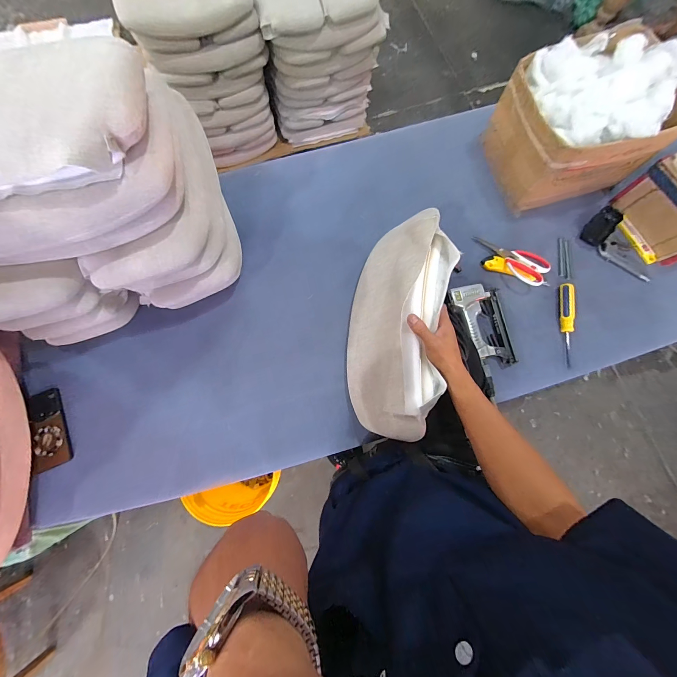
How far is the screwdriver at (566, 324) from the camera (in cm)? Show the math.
Edges: (567, 282), (567, 366)
True size parallel to the image plane: about 19.6 cm
Apparent size = 366 - 282 = 84 px
Focal length: about 290 px
Distance = focal length * true size / apparent size = 290 * 19.6 / 84 = 67.7 cm
